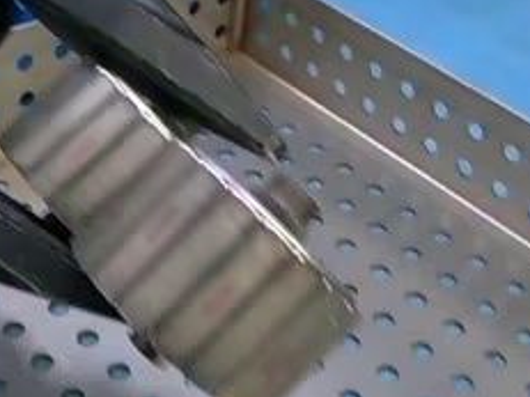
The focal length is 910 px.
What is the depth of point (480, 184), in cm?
29.4
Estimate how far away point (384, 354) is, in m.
0.248
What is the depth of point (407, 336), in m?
0.253
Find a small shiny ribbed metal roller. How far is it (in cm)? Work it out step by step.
Pixel: (200, 258)
Edge pixels: (49, 93), (316, 361)
Size in pixels = √((316 - 49)² + (361 - 93)²) = 378 px
True size ≈ 5.2 cm
Distance from the camera = focal length · true size / size in pixels = 910 · 5.2 / 378 = 12.5 cm
